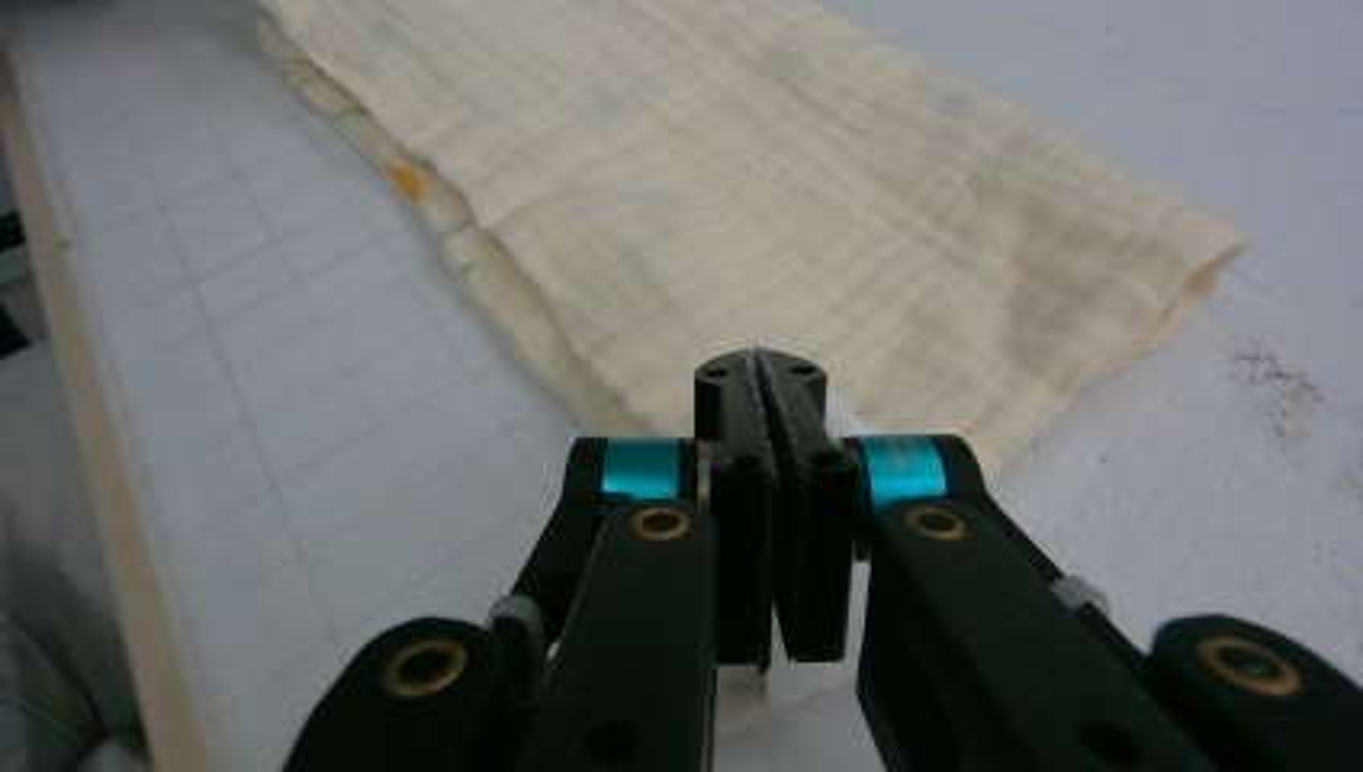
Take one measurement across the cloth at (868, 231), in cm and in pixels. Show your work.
Real span: about 21.5 cm
Endpoints: (399, 188), (1222, 264)
Apparent span = sqrt((1222 - 399)^2 + (264 - 188)^2) = 827 px
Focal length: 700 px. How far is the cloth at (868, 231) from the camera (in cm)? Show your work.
Distance = focal length * real span / apparent span = 700 * 21.5 / 827 = 18.2 cm
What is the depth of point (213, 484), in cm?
15.0
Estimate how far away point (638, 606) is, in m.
0.057
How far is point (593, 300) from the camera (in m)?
0.172
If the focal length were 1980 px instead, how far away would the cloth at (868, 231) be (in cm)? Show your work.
Distance = focal length * real span / apparent span = 1980 * 21.5 / 827 = 51.5 cm
